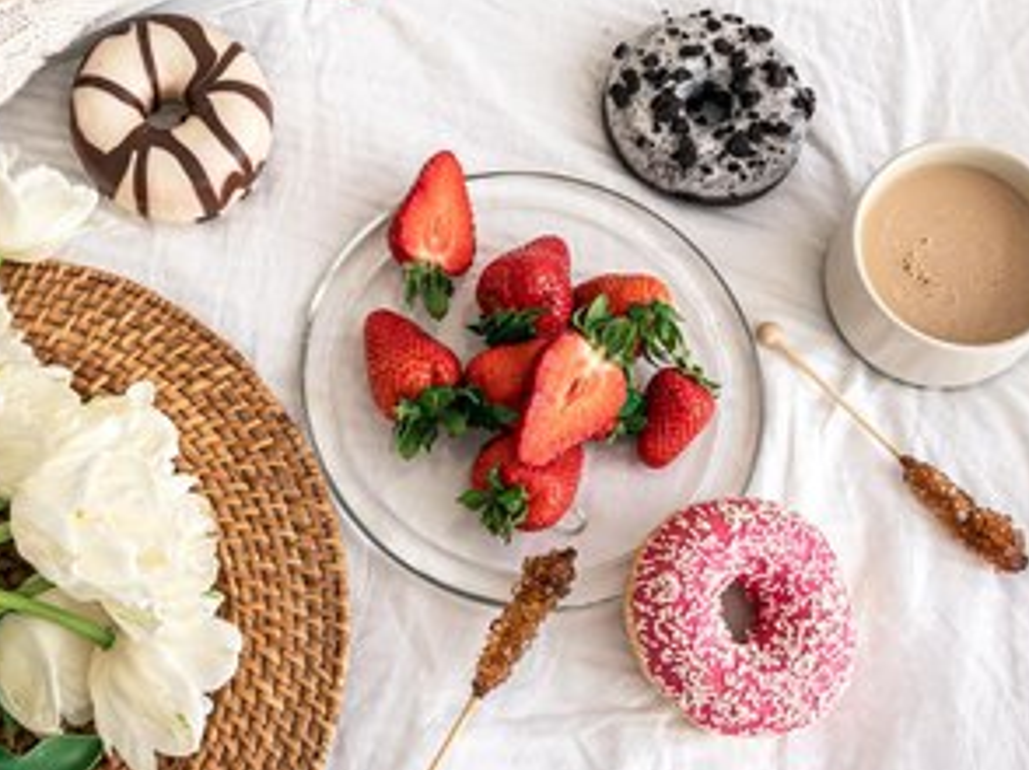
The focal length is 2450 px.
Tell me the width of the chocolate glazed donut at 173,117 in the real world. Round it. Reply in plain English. About 8 cm, judging by the image.
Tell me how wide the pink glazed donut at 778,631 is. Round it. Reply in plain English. Roughly 9 cm.
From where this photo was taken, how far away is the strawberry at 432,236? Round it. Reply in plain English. Its depth is about 92 cm.
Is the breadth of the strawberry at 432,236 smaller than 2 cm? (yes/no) no
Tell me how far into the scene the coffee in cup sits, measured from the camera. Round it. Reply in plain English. Estimated at 91 cm.
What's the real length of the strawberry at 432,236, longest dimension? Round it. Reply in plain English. 6 cm, roughly.
